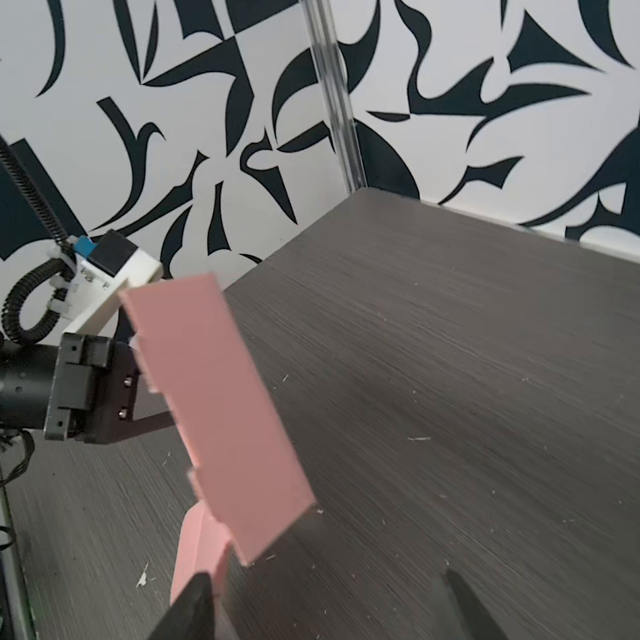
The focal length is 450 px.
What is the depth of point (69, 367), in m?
0.291
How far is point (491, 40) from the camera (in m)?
0.569
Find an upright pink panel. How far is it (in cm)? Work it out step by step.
Position in the image: (218, 409)
Opposite edges: (161, 282), (276, 540)
Size in the image = sqrt((276 - 161)**2 + (540 - 282)**2) = 282 px
Actual size ~ 9.6 cm
Distance = focal length * actual size / size in the image = 450 * 9.6 / 282 = 15.3 cm
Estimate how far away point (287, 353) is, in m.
0.594
